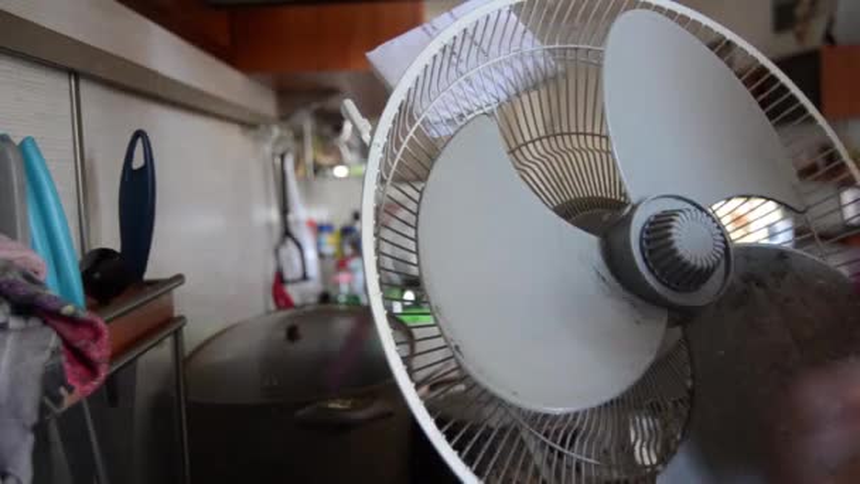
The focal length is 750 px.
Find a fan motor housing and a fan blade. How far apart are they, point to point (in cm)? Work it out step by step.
Fan motor housing: at (669, 252), depth ≈ 53.9 cm
Fan blade: at (525, 286), depth ≈ 52.8 cm
Gap in the image plane ≈ 10.8 cm
Depth gap = 53.9 - 52.8 = 1.1 cm
Straight-line distance = sqrt(gap in the image plane^2 + depth gap^2) = sqrt(10.8^2 + 1.1^2) = 10.9 cm
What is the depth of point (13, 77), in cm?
63.9
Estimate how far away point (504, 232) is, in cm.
53.0
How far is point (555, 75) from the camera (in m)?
0.653
